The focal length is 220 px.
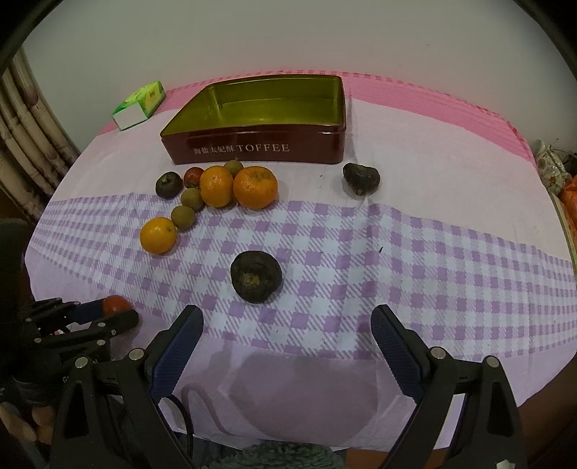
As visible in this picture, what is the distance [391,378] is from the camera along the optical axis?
0.129m

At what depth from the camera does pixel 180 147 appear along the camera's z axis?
0.241 m

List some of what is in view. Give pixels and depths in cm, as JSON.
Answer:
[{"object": "dark brown wrinkled fruit", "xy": [256, 275], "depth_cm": 15.7}]

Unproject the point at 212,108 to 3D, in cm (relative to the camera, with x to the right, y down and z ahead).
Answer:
(-13.8, -25.3, 33.6)

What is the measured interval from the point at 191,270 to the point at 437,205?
0.845 ft

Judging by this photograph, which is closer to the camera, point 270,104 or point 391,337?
point 391,337

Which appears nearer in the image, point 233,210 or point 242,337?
point 242,337

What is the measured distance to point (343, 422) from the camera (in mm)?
119

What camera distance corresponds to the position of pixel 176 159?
10.18 inches

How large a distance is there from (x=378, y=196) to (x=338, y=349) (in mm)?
149

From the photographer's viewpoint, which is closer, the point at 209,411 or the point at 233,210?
the point at 209,411

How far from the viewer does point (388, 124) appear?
270 mm

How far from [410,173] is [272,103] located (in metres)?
0.255

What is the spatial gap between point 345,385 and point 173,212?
0.217 metres

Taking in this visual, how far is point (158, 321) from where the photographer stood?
168 mm

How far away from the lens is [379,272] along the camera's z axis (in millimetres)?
166

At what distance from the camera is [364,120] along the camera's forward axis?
278 mm

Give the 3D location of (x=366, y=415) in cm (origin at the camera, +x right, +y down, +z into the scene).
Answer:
(5.8, 12.5, 11.8)
